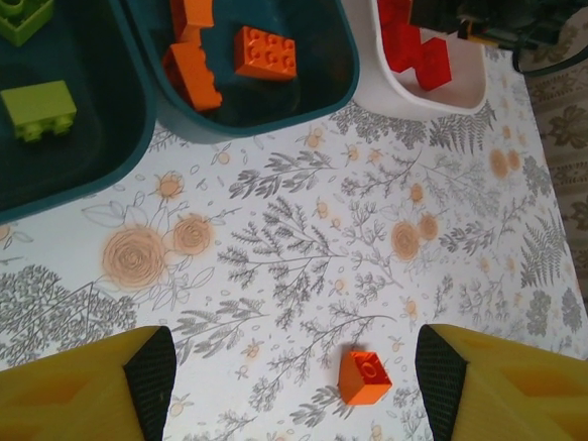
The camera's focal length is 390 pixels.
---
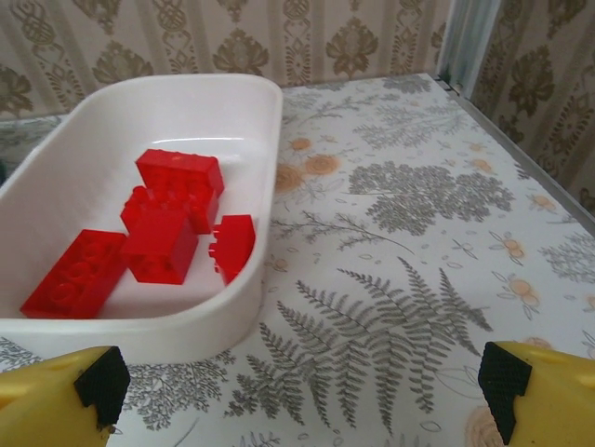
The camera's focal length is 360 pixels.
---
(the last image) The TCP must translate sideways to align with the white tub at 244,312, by 3.0 cm to the left.
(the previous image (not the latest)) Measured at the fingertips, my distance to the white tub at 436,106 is 31.2 cm.
